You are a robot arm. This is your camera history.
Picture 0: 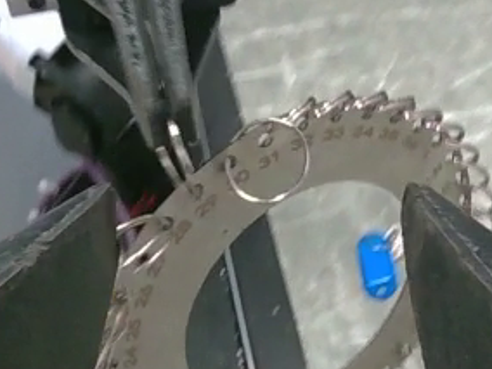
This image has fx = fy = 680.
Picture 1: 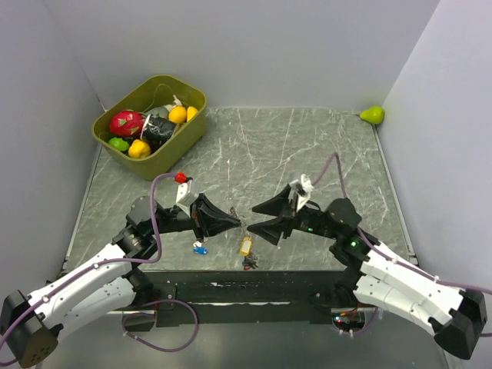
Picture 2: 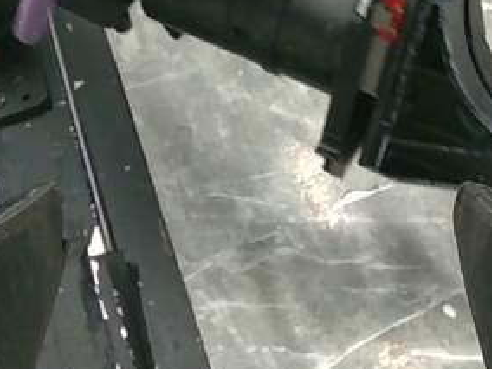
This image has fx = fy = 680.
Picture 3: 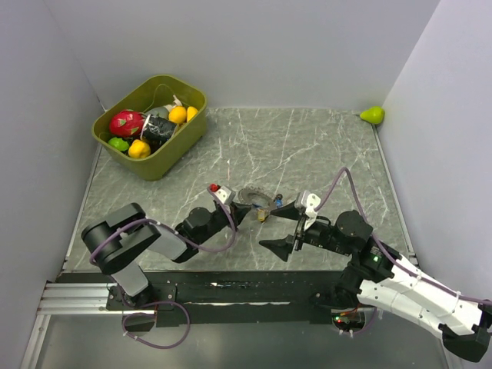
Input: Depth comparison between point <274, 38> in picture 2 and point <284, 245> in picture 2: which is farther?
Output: Point <284, 245> in picture 2.
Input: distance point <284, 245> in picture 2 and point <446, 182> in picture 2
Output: 12.7 cm.
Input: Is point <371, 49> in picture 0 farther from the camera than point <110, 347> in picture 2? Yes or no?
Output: Yes.
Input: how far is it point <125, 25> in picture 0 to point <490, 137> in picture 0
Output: 37.5 cm.
